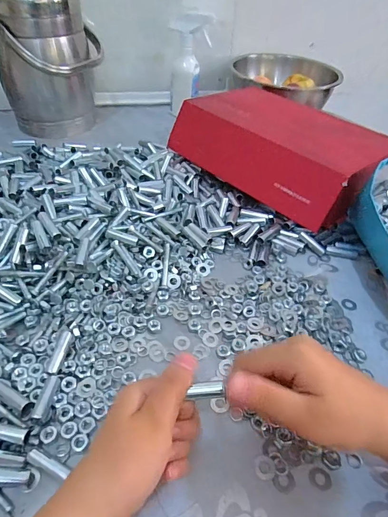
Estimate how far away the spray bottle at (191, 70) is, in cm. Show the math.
Opposite edges: (177, 16), (177, 115)
True size ~ 20.0 cm
Apparent size = 115 - 16 = 99 px
Focal length ~ 360 px
Depth = focal length * true size / apparent size = 360 * 20.0 / 99 = 72.7 cm
